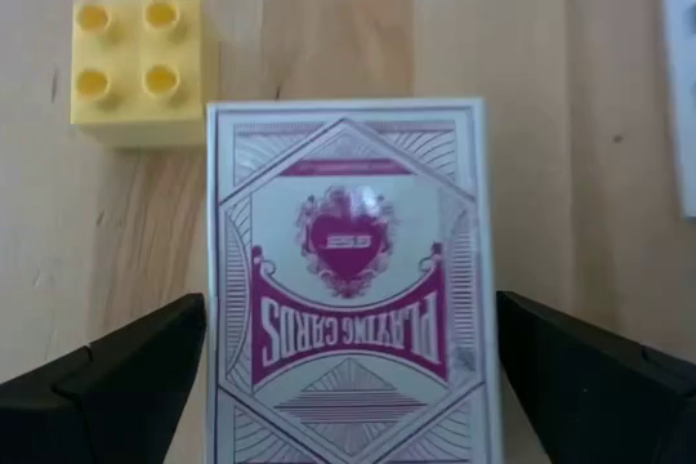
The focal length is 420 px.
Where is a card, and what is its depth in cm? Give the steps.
Location: (355, 369)
Opposite edges: (210, 281), (491, 281)
Size in the image = 491 − 210 = 281 px
Actual size ≈ 6.2 cm
Depth = focal length × actual size ÷ size in the image = 420 × 6.2 ÷ 281 = 9.3 cm
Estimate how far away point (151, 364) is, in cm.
7.7
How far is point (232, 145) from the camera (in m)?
0.095
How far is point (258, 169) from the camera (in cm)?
9.4
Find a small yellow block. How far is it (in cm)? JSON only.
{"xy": [146, 44], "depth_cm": 9.7}
